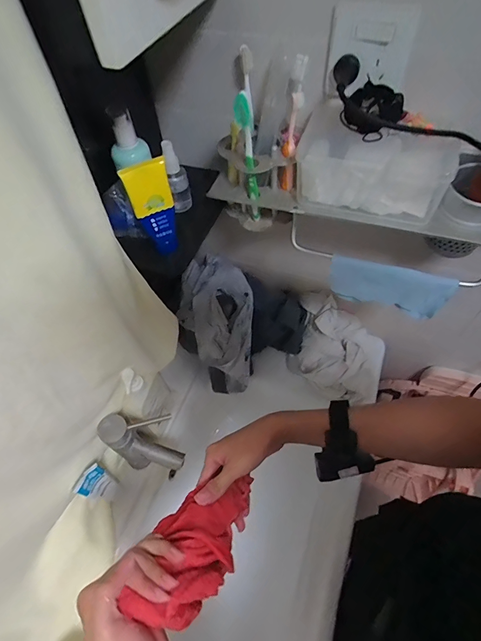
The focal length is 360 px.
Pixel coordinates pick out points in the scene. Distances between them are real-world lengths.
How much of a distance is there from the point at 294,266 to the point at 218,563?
1.630 feet

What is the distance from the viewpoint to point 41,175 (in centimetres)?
29.9

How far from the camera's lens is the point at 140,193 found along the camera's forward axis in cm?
42.1

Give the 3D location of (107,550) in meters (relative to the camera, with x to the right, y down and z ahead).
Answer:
(-0.225, 0.391, 0.607)

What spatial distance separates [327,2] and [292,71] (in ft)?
0.226

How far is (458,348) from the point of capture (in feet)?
2.370

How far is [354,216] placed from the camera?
44.7 cm

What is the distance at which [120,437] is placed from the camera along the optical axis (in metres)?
0.575

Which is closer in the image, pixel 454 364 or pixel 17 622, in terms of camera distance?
pixel 17 622

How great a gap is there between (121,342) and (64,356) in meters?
0.098

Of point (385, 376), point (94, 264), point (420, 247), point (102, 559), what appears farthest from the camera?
point (385, 376)

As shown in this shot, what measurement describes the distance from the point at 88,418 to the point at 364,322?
0.569 m

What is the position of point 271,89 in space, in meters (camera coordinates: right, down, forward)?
(0.039, -0.297, 0.459)

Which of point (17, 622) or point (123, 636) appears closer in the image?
point (123, 636)

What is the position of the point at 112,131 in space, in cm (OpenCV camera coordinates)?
(-16.0, -23.7, 44.9)

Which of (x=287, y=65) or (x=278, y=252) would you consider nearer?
(x=287, y=65)

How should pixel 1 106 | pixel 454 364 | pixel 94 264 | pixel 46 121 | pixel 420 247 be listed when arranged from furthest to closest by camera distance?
pixel 454 364 → pixel 420 247 → pixel 94 264 → pixel 46 121 → pixel 1 106

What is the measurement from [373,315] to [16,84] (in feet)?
2.239

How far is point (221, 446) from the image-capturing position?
1.456ft

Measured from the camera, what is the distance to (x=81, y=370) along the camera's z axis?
1.518 ft

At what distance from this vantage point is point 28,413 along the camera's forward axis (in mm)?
400

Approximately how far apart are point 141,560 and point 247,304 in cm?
50.3

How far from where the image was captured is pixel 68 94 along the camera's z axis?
0.416 meters
